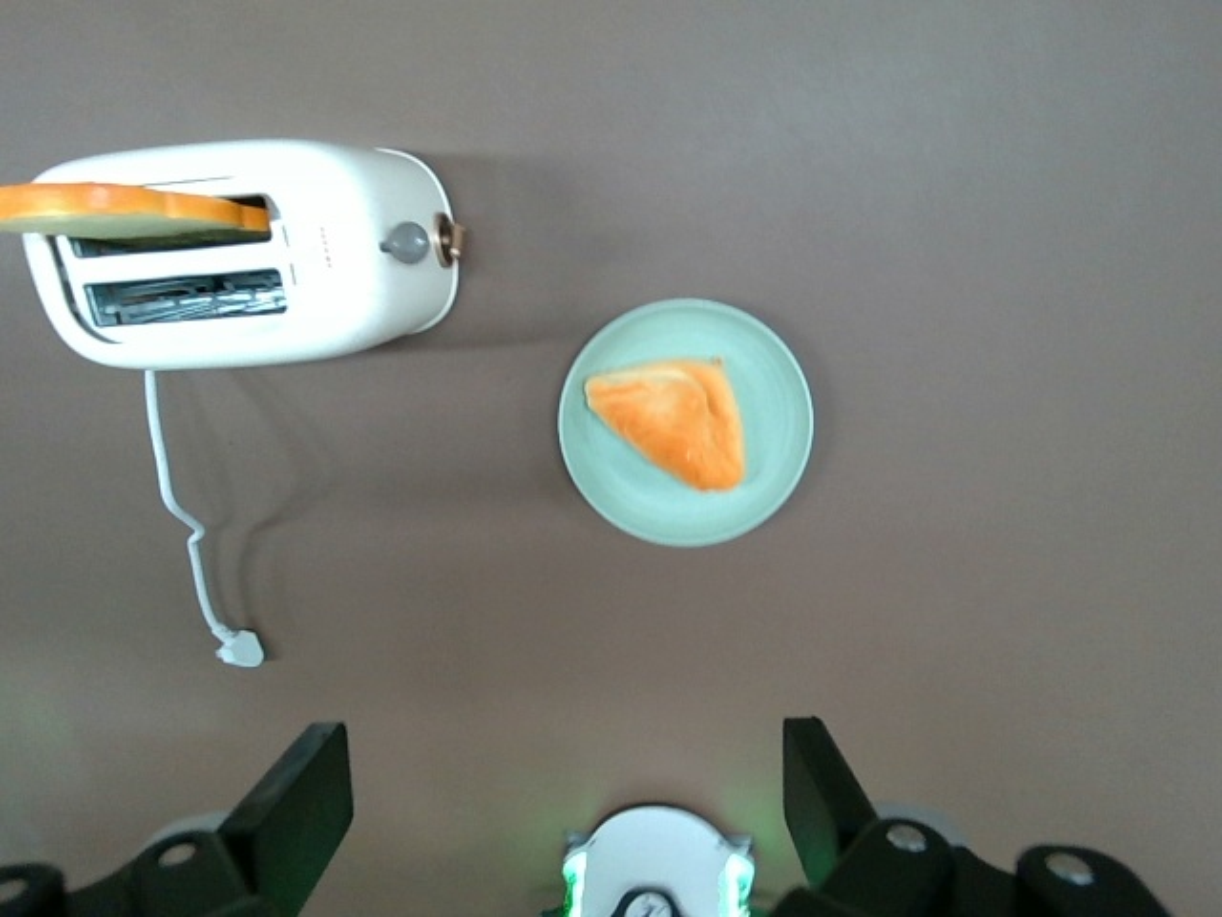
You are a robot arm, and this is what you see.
Does the toaster fall inside the right half of the frame? -> no
Panning which way, right or left, would carry the toaster out of view before it ever reaches the centre? -> right
